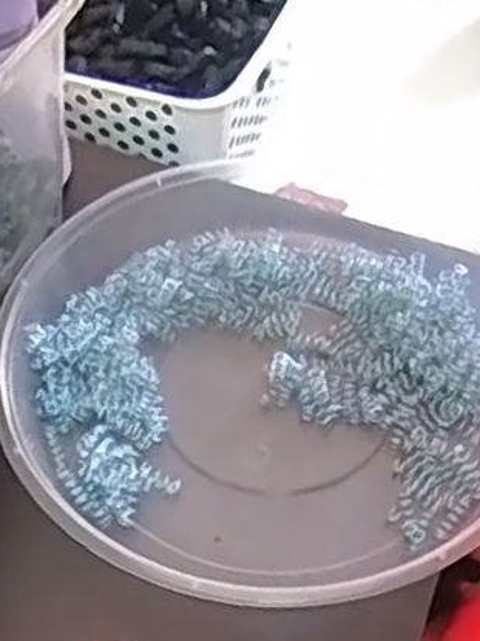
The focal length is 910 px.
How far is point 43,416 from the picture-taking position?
0.396 m

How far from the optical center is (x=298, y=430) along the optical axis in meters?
0.402

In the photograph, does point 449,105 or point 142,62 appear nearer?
point 142,62

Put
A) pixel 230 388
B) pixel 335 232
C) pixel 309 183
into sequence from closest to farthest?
pixel 230 388 → pixel 335 232 → pixel 309 183

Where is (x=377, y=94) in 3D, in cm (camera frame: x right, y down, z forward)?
(14.7, -23.8, 97.8)

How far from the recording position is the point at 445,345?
0.416 metres

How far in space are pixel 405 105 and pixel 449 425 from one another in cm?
65.1

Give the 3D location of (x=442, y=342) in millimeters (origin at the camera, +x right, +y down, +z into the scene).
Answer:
(94, 11, 417)

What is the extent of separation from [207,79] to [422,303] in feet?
0.753

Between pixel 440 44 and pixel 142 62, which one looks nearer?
pixel 142 62

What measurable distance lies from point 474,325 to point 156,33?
30.7 centimetres

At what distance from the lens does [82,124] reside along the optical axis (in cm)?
57.6

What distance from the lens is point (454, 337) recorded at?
1.374 ft

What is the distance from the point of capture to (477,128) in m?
0.972

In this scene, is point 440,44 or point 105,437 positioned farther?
point 440,44

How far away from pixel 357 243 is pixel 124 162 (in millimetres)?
147

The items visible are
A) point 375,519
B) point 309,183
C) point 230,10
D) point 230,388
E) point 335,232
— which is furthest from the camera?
point 309,183

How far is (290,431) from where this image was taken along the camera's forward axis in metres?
0.401

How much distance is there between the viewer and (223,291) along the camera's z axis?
44.1 centimetres

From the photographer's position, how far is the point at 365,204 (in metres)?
1.079

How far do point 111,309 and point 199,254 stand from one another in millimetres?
56

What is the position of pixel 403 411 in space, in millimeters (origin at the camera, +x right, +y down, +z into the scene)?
(73, 41, 399)

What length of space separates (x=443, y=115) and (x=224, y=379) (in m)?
0.645
